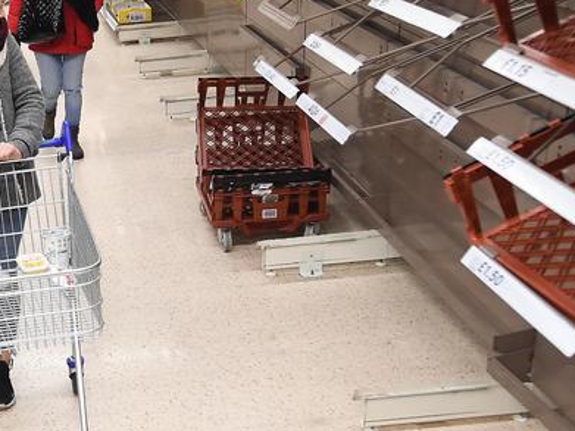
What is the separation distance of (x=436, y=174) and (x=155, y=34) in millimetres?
4863

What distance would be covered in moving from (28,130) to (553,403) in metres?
1.99

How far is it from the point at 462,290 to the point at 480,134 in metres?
0.69

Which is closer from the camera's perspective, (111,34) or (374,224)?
(374,224)

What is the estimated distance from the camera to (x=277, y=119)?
15.4 feet

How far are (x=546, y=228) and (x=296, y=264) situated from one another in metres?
1.72

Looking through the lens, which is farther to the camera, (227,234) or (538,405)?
(227,234)

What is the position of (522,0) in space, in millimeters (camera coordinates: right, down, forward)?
(738, -715, 3093)

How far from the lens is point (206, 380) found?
3.37 m

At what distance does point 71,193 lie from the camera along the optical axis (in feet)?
8.42

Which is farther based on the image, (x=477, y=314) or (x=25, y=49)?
(x=25, y=49)

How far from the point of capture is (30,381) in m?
3.27

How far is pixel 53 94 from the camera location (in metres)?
4.74

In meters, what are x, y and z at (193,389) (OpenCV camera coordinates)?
(-0.36, 0.65, 3.31)

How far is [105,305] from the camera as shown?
12.6 ft

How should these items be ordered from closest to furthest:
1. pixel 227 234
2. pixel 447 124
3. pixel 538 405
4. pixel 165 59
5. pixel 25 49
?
pixel 447 124, pixel 538 405, pixel 227 234, pixel 25 49, pixel 165 59

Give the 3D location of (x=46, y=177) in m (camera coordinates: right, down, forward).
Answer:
(-1.15, -0.17, 4.04)

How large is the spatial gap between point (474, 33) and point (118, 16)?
5.57 m

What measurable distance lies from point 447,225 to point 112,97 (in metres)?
3.39

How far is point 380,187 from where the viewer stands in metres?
4.43

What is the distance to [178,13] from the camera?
27.1ft

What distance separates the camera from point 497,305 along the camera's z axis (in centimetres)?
363

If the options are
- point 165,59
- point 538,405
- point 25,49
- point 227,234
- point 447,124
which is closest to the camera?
point 447,124
